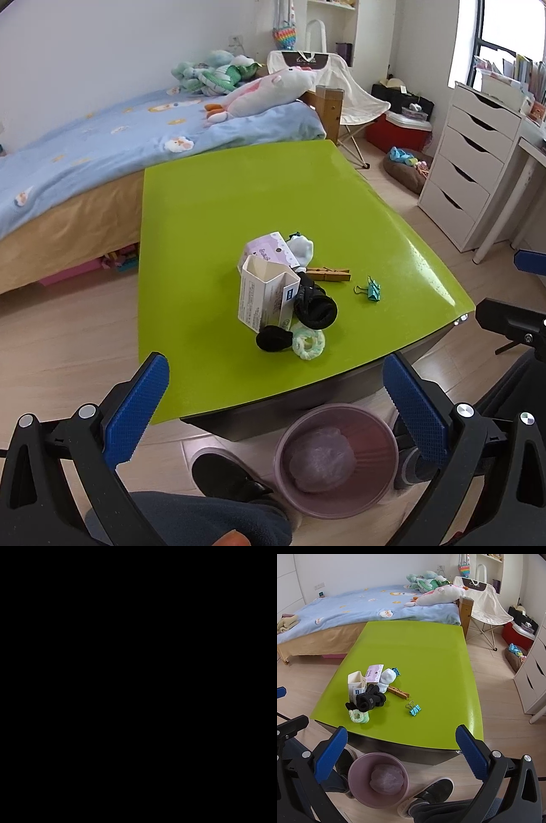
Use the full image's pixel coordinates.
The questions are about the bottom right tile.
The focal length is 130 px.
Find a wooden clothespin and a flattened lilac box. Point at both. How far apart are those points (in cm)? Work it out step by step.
Wooden clothespin: pixel (399, 691), depth ≈ 32.1 cm
Flattened lilac box: pixel (375, 673), depth ≈ 32.6 cm
Offset across the image ≈ 7.9 cm
Depth offset = 32.6 - 32.1 = 0.5 cm
Straight-line distance = sqrt(offset across the image^2 + depth offset^2) = sqrt(7.9^2 + 0.5^2) = 7.9 cm
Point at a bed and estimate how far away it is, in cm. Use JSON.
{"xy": [358, 608], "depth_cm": 76.9}
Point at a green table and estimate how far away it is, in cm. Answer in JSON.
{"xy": [422, 655], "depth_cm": 42.4}
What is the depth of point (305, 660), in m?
1.154
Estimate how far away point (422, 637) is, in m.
0.493
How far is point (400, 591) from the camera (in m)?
1.100
